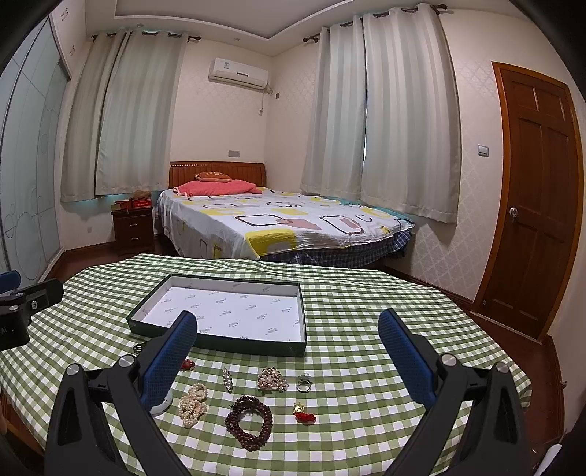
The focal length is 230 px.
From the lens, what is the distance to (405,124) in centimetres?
138.0

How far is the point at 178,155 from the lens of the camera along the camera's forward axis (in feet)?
7.71

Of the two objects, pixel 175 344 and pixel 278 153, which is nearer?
pixel 175 344

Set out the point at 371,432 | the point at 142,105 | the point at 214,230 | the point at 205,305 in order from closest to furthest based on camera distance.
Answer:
1. the point at 371,432
2. the point at 205,305
3. the point at 214,230
4. the point at 142,105

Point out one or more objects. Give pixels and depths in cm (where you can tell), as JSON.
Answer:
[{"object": "wooden door", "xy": [535, 205]}, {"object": "pearl brooch", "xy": [272, 379], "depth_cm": 28.0}, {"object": "dark bead bracelet", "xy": [250, 422]}, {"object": "ring", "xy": [304, 382]}]

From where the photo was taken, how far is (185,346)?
9.5 centimetres

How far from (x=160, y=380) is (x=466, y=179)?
73.83 inches

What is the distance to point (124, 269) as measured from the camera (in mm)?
586

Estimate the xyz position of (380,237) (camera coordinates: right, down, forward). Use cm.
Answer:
(60.6, -8.5, 133.9)

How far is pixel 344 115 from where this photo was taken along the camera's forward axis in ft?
6.05

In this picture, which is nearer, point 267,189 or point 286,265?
point 286,265

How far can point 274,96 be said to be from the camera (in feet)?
8.88

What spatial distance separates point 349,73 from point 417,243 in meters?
1.79

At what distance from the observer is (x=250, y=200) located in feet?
6.04

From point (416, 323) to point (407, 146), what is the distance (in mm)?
1528

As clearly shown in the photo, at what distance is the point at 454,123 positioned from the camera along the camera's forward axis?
1097 millimetres

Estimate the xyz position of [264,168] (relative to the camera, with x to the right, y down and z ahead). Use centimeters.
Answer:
(-29.7, -120.3, 311.4)

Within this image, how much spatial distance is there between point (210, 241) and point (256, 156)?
2424 millimetres
